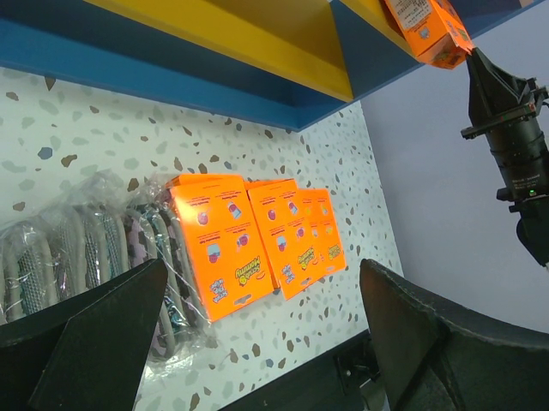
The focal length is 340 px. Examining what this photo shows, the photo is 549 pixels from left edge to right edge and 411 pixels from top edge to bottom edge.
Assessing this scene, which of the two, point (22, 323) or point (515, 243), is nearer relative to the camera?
point (22, 323)

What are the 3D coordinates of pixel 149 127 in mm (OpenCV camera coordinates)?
(-176, -110, 449)

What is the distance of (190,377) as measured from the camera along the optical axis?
0.404m

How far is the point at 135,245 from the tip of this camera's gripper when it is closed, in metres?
0.203

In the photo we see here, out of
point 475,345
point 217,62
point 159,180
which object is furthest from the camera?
point 217,62

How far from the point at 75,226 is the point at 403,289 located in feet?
0.869

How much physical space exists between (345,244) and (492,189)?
1.198ft

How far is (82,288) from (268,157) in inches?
15.73

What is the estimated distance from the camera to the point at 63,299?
254 mm

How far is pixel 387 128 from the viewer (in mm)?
920

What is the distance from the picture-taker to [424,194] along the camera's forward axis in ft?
2.806

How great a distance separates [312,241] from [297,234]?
35 mm

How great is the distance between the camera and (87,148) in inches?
15.15

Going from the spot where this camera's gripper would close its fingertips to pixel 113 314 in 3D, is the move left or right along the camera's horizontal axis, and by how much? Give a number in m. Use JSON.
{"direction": "left", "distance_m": 0.042}

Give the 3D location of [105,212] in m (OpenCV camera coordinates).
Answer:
(-0.154, 0.004, 0.294)

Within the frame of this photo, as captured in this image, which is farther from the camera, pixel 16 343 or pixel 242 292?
pixel 242 292

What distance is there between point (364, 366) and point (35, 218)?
57.6 cm

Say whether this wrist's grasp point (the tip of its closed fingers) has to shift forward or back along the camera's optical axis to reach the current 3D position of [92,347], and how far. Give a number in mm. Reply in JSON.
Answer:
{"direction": "back", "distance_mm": 60}

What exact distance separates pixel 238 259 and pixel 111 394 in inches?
11.65

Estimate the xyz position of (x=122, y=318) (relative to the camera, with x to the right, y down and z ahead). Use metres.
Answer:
(-0.050, 0.035, 0.104)

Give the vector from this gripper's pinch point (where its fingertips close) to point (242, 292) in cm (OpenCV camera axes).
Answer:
(-3.6, 7.3, 24.0)

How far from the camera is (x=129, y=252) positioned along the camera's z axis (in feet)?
1.004

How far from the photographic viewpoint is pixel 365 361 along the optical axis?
0.626 m

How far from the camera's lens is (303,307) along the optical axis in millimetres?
571

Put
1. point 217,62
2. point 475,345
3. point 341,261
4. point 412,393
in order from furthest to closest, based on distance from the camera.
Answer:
point 341,261, point 217,62, point 412,393, point 475,345

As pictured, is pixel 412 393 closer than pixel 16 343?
No

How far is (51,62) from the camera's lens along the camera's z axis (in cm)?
36.9
